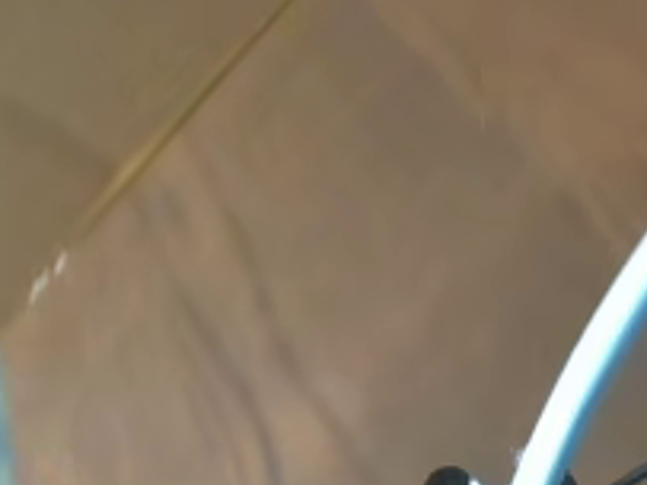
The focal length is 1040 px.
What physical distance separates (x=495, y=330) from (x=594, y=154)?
112mm

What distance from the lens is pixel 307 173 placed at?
743mm

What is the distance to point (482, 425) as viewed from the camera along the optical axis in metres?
0.54

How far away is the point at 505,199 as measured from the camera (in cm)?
59.6

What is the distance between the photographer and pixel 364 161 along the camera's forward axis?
0.70 m

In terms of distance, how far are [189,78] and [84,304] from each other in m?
0.20

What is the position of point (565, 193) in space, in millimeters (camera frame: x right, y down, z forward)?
(135, -27, 563)

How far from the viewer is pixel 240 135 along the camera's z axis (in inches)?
32.66

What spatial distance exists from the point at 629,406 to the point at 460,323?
125mm

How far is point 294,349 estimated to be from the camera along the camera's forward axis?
2.193ft

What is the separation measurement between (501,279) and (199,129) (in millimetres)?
384

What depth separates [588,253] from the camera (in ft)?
1.75

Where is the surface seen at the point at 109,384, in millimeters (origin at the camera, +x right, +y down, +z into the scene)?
(-154, 104, 802)

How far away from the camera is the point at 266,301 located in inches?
28.03

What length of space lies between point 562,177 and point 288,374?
21.6 cm

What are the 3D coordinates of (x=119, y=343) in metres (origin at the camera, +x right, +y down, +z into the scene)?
(-0.151, 0.075, 0.819)

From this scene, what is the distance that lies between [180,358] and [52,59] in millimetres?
267

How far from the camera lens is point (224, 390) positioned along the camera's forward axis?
0.70 m
